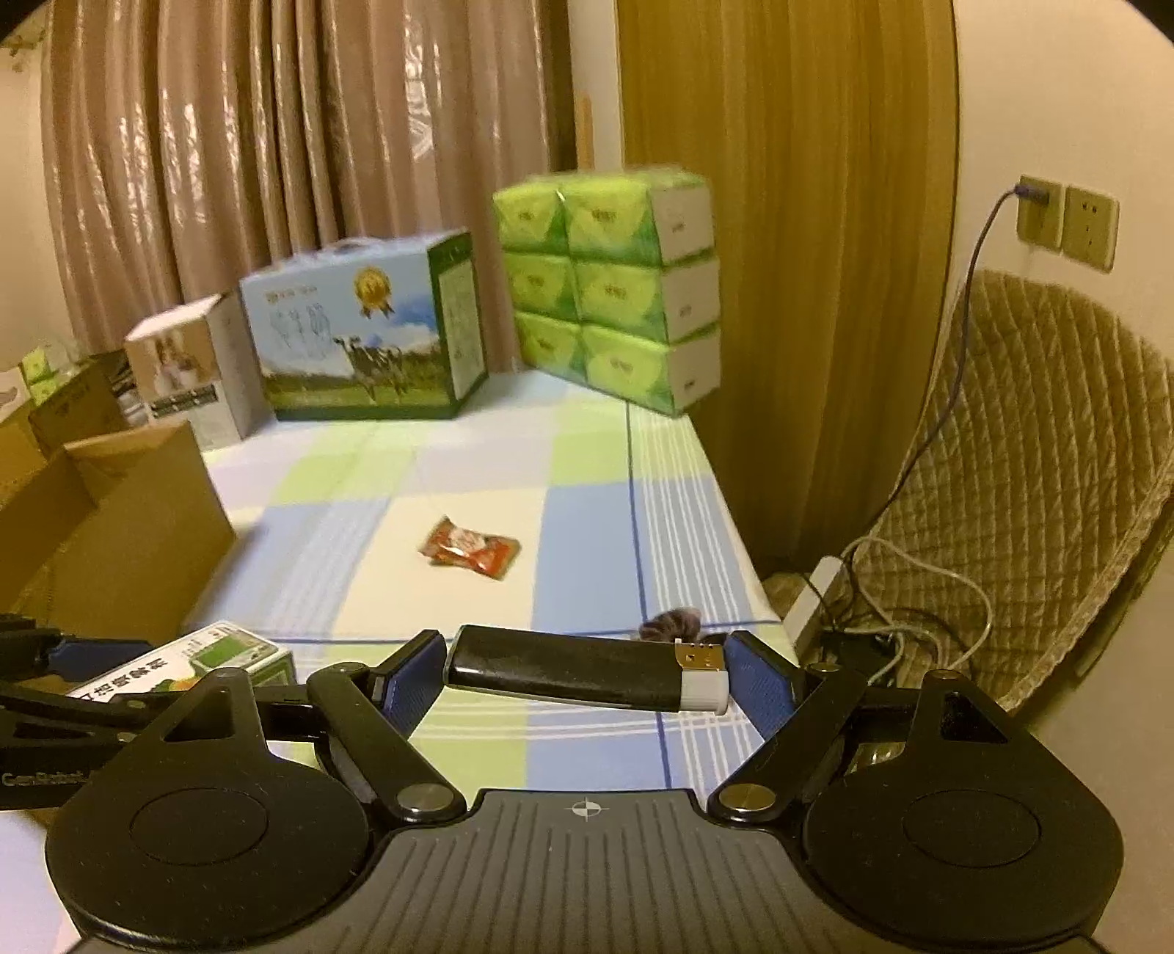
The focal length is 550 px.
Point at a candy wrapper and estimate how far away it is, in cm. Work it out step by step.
Pixel: (450, 544)
Edge pixels: (428, 536), (511, 563)
Apparent span = sqrt((511 - 428)^2 + (563 - 536)^2) = 87 px
Actual span ≈ 6.9 cm
Depth = focal length * actual span / apparent span = 550 * 6.9 / 87 = 43.6 cm
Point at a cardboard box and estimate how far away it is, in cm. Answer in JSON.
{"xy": [193, 359], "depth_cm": 53.9}
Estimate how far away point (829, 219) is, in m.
0.613
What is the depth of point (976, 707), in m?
0.068
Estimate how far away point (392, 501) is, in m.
0.491
